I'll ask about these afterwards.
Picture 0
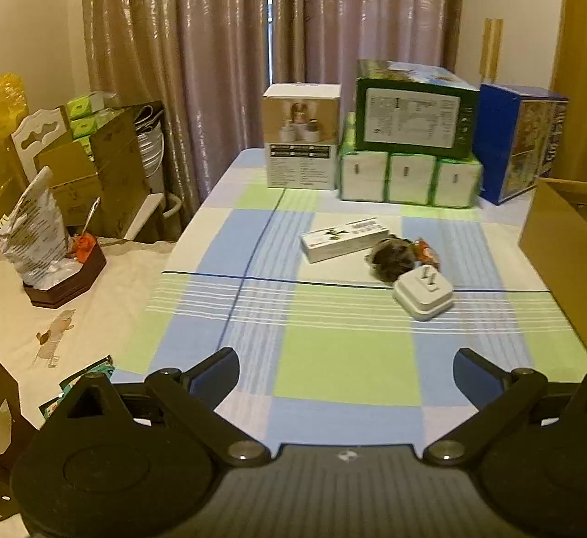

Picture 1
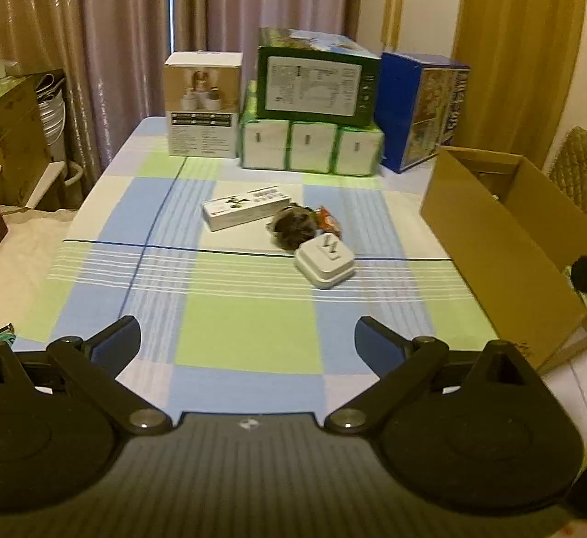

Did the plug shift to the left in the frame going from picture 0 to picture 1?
Yes.
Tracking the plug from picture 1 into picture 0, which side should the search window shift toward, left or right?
Right.
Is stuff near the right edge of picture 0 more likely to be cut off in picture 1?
No.
